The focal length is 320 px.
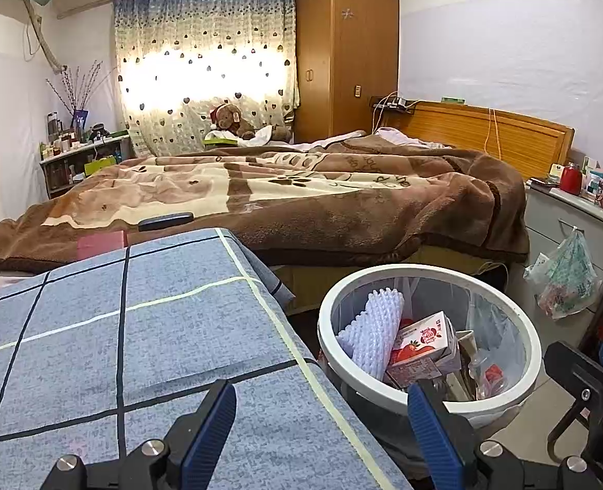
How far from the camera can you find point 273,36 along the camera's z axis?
228.8 cm

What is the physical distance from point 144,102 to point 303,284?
7.551 ft

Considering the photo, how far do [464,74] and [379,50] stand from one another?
0.702 m

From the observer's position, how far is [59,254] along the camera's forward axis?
0.560 m

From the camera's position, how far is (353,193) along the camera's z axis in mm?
821

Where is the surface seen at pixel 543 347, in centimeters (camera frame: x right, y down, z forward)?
(82.2, 31.0, 81.2)

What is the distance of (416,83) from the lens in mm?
1881

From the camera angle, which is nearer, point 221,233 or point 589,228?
point 221,233

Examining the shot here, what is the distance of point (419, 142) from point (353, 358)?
165.6 centimetres

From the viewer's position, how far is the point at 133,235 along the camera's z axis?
667 millimetres

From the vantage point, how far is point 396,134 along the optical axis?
178.6 centimetres

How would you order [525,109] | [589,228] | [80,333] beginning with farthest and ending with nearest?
[525,109], [589,228], [80,333]

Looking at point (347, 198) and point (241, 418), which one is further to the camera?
point (347, 198)

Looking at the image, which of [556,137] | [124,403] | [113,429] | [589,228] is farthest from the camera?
[556,137]

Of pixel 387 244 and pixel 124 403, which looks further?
pixel 387 244

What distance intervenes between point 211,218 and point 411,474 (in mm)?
672

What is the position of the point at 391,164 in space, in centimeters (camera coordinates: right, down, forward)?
(32.6, -30.7, 113.1)

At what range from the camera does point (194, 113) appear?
2.405m

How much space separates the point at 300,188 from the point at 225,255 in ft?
1.833

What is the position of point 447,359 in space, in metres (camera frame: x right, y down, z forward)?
(0.127, 0.097, 0.243)

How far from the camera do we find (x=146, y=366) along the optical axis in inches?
9.55

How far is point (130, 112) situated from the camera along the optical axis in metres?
2.122

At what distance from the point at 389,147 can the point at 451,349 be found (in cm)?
138.1
